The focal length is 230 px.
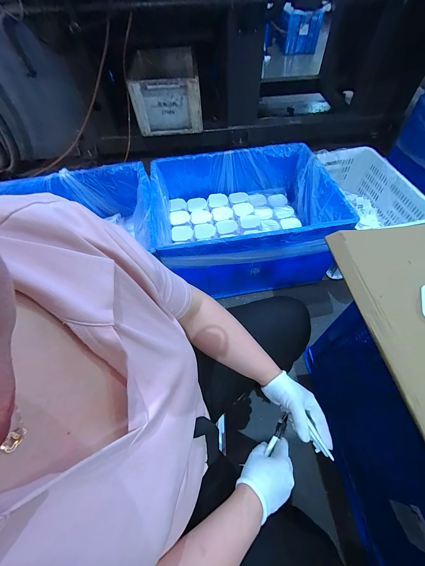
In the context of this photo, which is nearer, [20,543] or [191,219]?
[20,543]

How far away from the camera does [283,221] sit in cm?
108.5

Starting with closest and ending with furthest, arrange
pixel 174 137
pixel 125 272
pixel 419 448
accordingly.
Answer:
pixel 125 272 < pixel 419 448 < pixel 174 137

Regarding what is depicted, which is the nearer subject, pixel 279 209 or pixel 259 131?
pixel 279 209

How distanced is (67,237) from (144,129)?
154.7 cm

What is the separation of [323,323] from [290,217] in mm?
509

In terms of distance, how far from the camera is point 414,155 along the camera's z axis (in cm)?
114.8

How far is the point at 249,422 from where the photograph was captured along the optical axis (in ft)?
2.523

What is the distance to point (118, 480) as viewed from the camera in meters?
0.185

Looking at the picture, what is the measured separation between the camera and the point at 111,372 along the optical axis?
21.6 centimetres

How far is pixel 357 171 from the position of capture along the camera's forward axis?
3.646 feet

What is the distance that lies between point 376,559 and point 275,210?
120.8 cm

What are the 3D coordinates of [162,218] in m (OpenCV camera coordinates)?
(-0.184, -0.233, 0.882)

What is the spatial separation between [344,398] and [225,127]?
1.506 meters

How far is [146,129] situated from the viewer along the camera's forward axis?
147.3 centimetres

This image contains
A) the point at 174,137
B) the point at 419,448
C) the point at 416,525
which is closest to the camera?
the point at 416,525

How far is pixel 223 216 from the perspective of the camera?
3.578ft

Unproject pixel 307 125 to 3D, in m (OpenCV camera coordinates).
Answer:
(0.587, -0.957, 1.453)

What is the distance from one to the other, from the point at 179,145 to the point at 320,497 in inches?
69.22

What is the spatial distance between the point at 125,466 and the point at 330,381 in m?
0.753

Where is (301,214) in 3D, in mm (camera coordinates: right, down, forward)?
(411, -313, 1070)

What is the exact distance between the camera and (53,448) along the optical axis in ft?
0.537

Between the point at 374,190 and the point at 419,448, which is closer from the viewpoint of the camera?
the point at 419,448
